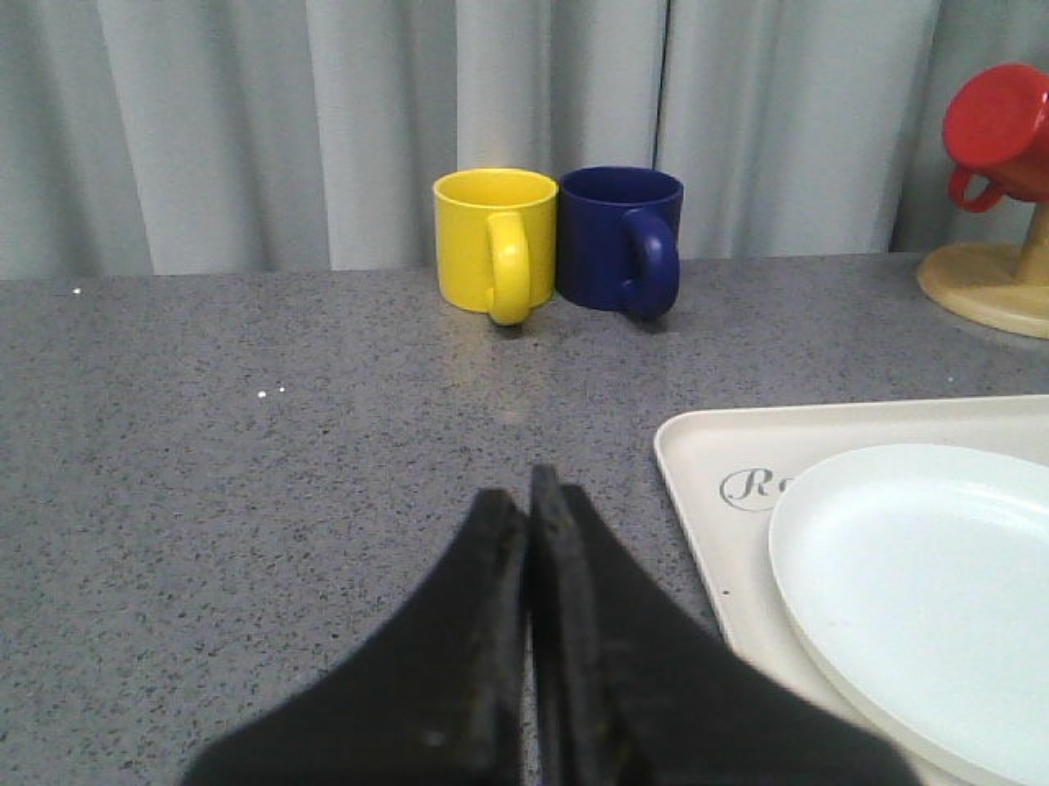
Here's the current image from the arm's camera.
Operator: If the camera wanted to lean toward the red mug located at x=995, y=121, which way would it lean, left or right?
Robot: right
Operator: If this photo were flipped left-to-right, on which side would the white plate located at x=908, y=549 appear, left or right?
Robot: left
